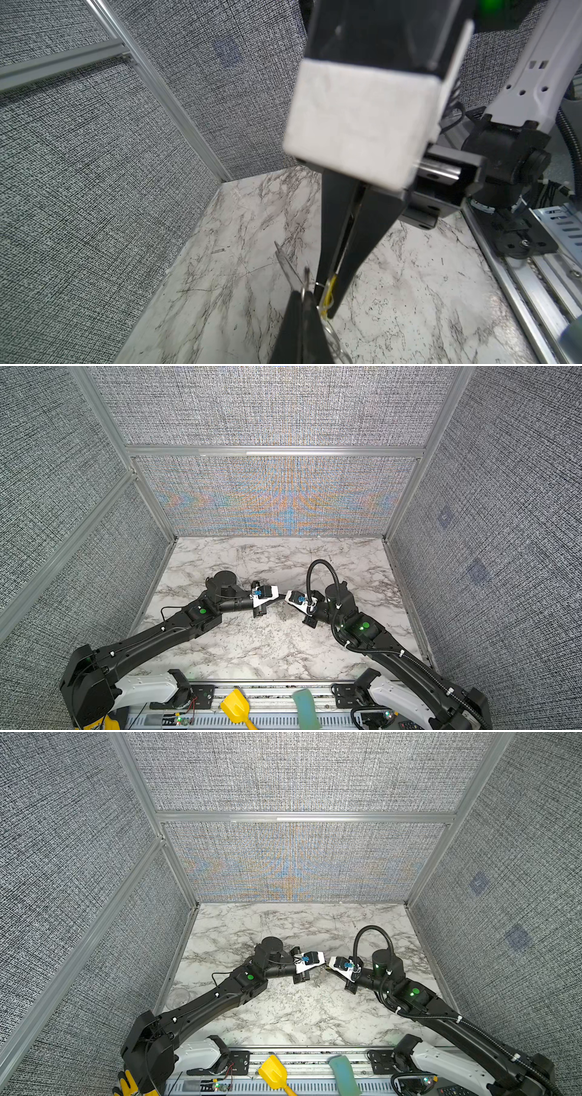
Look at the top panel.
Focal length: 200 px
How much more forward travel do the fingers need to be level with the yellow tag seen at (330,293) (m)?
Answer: 0.019 m
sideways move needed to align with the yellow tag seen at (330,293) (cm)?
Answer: 1.9 cm to the right
